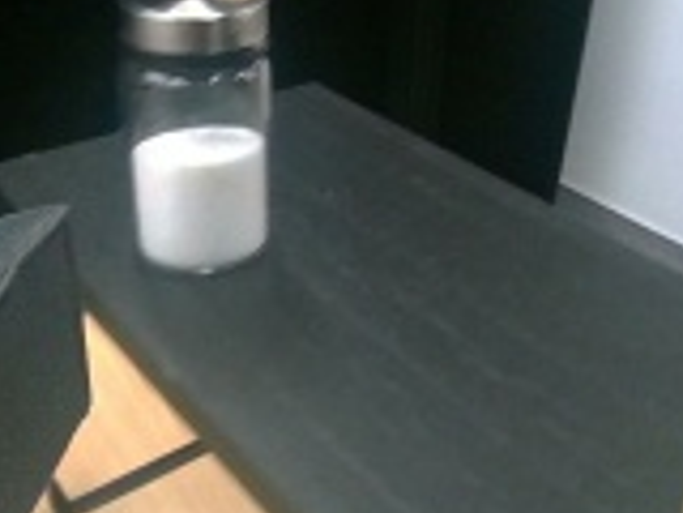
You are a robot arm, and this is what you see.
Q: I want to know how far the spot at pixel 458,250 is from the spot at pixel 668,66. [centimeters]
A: Looks like 158.4 centimeters.
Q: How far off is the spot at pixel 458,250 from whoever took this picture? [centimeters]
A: Its depth is about 38.4 centimeters.
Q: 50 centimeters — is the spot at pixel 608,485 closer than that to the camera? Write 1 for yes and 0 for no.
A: 1
